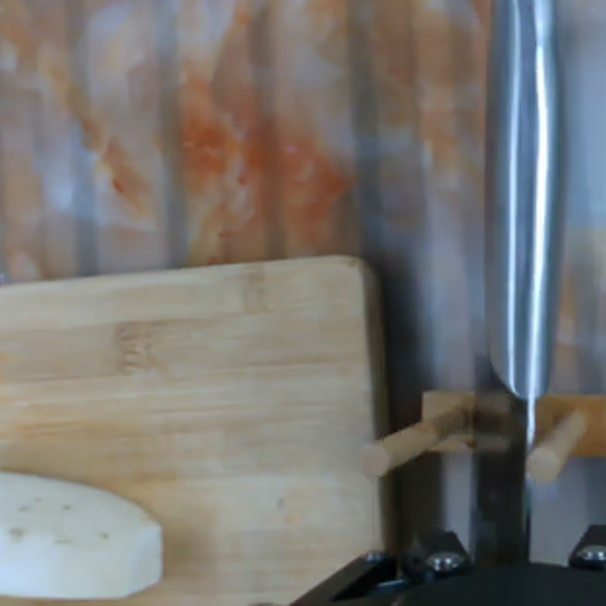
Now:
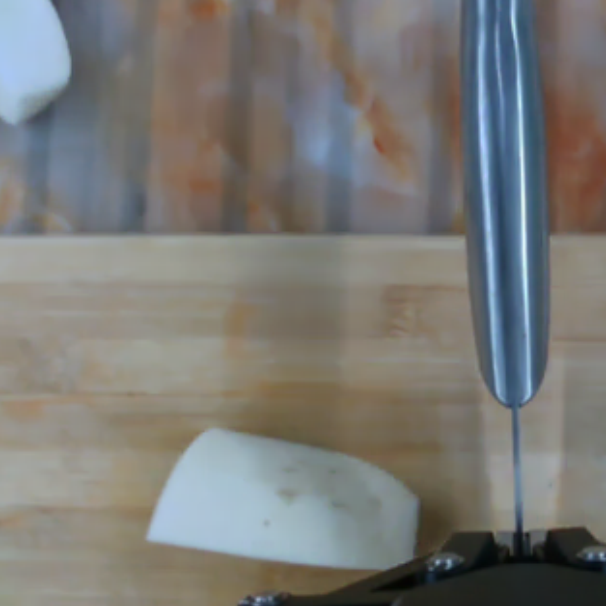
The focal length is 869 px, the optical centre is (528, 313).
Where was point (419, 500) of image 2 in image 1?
[161, 527]
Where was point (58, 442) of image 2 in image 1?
out of view
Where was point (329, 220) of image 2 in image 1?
[79, 263]
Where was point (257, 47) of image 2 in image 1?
[5, 102]
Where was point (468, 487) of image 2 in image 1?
[205, 510]
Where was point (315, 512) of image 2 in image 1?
[39, 549]
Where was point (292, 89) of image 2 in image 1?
[38, 139]
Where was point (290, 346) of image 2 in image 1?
[39, 389]
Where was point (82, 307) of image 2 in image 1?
out of view
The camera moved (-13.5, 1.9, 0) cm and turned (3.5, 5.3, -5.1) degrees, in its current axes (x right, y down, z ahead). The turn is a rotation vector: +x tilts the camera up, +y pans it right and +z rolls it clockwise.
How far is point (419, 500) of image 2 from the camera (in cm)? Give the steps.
In image 1: (161, 527)
Lens distortion: small
Without the rotation = (161, 527) rotated by (-3.5, -5.3, 5.1) degrees = (34, 556)
Shift in x = 34 - 419 = -385 px
Pixels from centre = 34 - 528 = -494 px
Depth = (focal length * move right - pixels from centre * move ahead) / shift = (869 * (-13.5) - (-494) * 0) / (-385) = (-11731.5 - 0) / (-385) = -11731.5 / (-385) = 30.5 cm
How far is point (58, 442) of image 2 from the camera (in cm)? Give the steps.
In image 1: out of view, so can't triangulate
Estimated depth: about 31.8 cm
